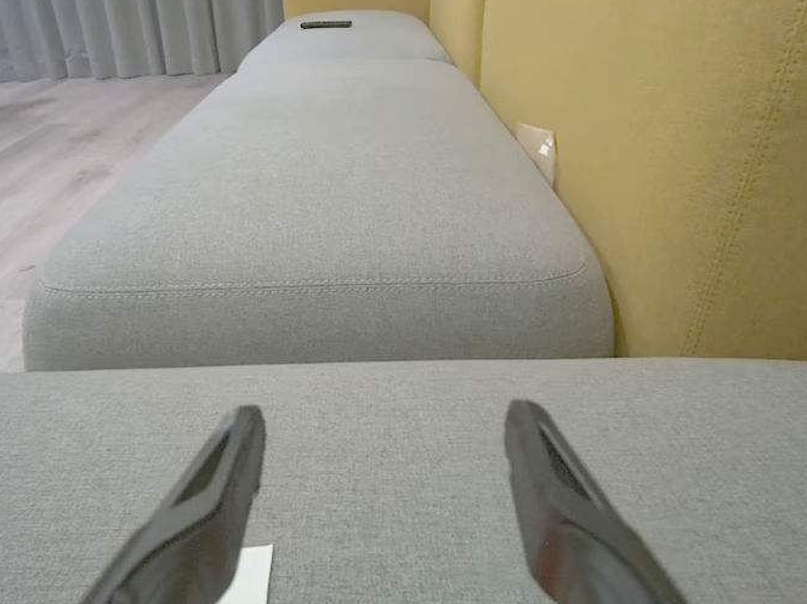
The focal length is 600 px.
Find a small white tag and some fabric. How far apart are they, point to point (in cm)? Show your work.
Small white tag: at (539, 142), depth ≈ 81.1 cm
Fabric: at (334, 227), depth ≈ 56.0 cm
Difference in the image plane ≈ 31.6 cm
Depth difference = 81.1 − 56.0 = 25.1 cm
Total distance = √(difference in the image plane² + depth difference²) = √(31.6² + 25.1²) = 40.4 cm
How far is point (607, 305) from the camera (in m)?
0.56
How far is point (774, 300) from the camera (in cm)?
45.5
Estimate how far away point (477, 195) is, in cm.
62.6
